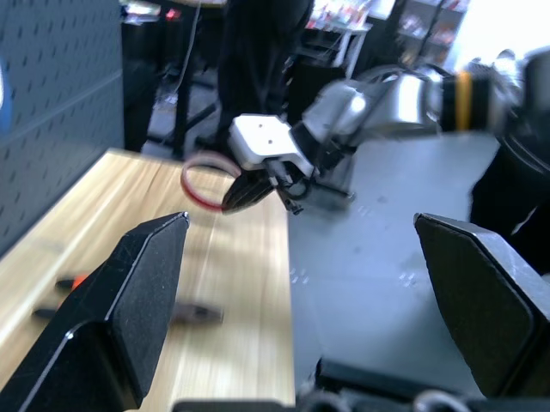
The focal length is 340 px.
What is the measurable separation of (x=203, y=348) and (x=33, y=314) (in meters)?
0.141

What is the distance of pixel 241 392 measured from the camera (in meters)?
0.256

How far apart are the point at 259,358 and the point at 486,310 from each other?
0.242m

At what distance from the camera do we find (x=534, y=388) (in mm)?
61

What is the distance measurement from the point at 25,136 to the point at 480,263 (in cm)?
39.1

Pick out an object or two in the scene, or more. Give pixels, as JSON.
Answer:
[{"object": "ring", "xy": [205, 183]}]

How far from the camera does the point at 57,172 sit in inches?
15.33

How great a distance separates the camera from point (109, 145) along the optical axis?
51.8cm

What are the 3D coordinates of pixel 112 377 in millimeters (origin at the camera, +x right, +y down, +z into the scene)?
(-32, 33, 65)

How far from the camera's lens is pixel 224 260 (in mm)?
371

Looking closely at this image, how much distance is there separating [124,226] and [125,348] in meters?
0.351

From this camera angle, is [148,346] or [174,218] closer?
[148,346]

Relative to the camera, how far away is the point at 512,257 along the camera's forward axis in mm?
72

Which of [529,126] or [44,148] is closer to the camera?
[529,126]

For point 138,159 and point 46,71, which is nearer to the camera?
point 46,71

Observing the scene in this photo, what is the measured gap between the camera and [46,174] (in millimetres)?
370

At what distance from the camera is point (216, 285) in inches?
13.34

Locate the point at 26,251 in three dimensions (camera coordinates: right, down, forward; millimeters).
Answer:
(-242, 43, 326)
